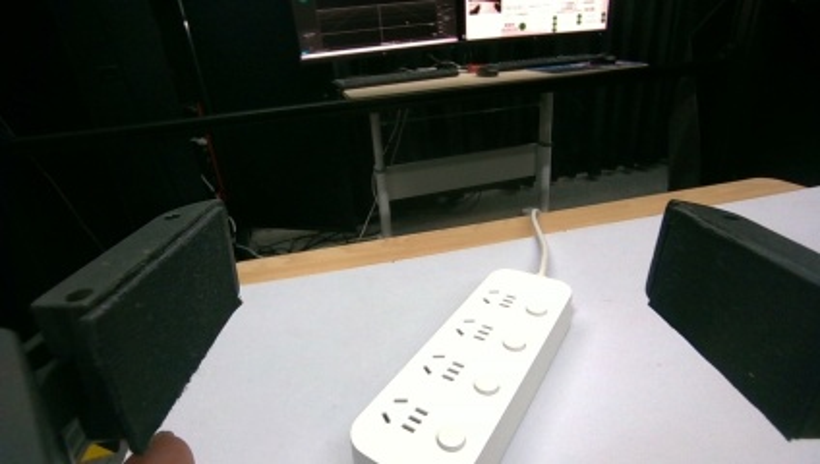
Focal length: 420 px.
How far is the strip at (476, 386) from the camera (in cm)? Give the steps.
Real size ≈ 7.5 cm
Endpoints: (428, 342), (518, 424)
Apparent size = √((518 - 428)² + (424 - 342)²) = 122 px
Distance from the camera = focal length × real size / apparent size = 420 × 7.5 / 122 = 25.8 cm
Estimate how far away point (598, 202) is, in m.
2.362
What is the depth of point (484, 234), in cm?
53.1
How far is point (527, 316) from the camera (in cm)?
30.7
